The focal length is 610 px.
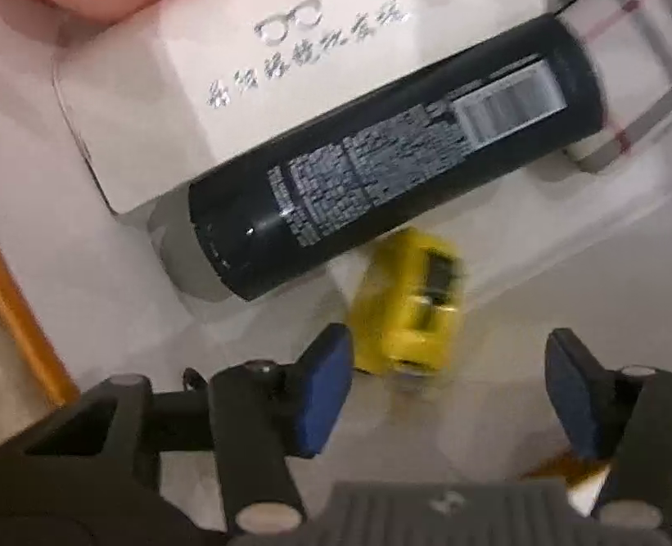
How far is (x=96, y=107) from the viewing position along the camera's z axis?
0.606 feet

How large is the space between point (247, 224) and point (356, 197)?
0.035 metres

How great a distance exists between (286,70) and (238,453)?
139mm

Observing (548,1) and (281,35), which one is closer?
(281,35)

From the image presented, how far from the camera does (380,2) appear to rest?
186 mm

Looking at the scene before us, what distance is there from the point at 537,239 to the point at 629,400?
0.152 m

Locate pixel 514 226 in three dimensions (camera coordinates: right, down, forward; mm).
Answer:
(71, -18, 239)

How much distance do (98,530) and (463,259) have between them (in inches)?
7.90

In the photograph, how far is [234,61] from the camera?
18.4cm

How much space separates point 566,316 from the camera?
20.7 cm

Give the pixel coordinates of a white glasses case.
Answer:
(314, 23)

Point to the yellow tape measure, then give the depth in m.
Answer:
(416, 309), 0.207 m

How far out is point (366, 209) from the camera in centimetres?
19.0

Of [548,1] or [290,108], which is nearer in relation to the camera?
[290,108]

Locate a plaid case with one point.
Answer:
(666,54)

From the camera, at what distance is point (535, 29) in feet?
0.614

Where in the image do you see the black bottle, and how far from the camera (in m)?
(396,154), 0.186 m

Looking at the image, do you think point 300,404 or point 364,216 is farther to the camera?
point 364,216

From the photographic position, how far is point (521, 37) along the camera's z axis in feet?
0.612

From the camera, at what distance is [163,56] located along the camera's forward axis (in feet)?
0.601

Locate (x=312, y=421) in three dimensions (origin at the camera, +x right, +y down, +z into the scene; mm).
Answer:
(-5, 26, 107)
